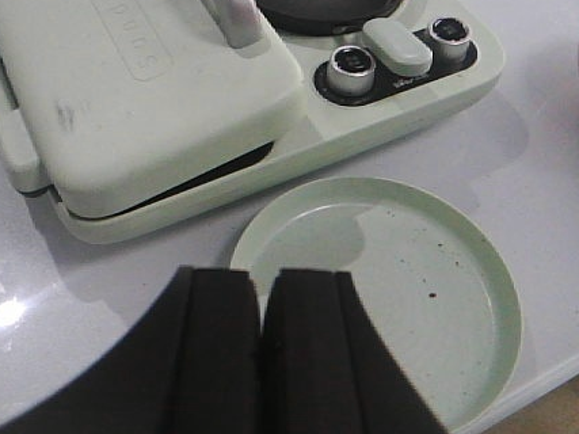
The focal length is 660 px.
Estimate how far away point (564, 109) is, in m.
0.56
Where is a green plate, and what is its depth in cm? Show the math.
Pixel: (434, 285)
Endpoints: (276, 199), (514, 362)
Size in pixels = sqrt((514 - 276)**2 + (362 - 199)**2) = 288 px
Actual size ~ 18.1 cm
Distance from the camera = focal length * actual size / size in pixels = 660 * 18.1 / 288 = 41.5 cm
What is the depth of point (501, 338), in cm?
42.1
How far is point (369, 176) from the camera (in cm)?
47.6
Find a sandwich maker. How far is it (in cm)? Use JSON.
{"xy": [145, 101], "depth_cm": 40.1}
